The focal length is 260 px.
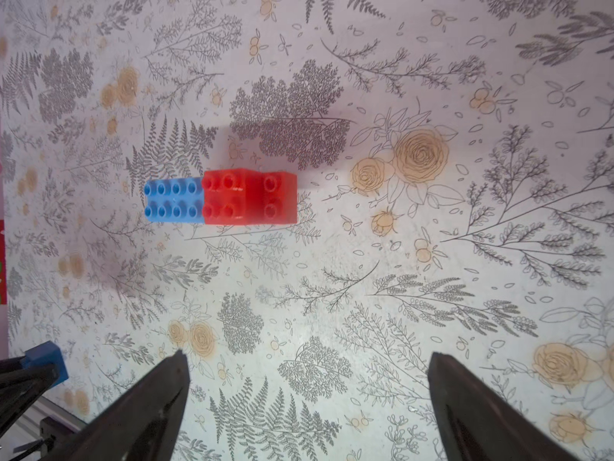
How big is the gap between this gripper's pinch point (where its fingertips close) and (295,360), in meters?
0.169

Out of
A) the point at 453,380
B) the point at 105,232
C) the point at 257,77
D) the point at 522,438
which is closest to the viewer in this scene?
the point at 522,438

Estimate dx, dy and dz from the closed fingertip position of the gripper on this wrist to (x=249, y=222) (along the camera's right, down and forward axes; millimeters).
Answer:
(-39, -54, 59)

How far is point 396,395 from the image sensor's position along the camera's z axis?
0.214 m

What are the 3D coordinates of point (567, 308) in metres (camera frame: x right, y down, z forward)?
(0.168, 0.047, 0.168)

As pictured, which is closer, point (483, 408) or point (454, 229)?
point (483, 408)

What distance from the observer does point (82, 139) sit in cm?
37.0

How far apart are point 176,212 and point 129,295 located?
0.750 ft

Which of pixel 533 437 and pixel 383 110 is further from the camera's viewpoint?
pixel 383 110

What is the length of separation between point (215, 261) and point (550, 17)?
32.2 centimetres

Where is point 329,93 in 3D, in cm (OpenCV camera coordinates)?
(1.9, -11.1, 22.2)

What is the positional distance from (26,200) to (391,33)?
613 mm

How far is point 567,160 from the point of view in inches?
6.43

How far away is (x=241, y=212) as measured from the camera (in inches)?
5.95

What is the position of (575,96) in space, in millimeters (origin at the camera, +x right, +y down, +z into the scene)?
(167, -78, 160)

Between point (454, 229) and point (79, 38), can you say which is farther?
point (79, 38)

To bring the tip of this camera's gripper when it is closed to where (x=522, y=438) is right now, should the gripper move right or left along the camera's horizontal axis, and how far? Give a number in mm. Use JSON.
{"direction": "right", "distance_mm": 46}

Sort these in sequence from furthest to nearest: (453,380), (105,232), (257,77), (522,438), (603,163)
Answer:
(105,232), (257,77), (603,163), (453,380), (522,438)

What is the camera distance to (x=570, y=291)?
0.167 m

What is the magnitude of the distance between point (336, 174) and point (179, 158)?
0.627 feet

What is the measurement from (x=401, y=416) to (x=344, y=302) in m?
0.095

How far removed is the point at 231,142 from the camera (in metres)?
0.265

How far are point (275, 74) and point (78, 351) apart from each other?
0.478 meters

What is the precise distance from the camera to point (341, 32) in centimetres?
21.5

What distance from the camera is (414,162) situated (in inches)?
7.82

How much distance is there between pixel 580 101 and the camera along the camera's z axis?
16.0cm

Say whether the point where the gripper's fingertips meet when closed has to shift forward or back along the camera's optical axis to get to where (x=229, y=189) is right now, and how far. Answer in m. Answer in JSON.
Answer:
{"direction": "forward", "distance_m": 0.053}
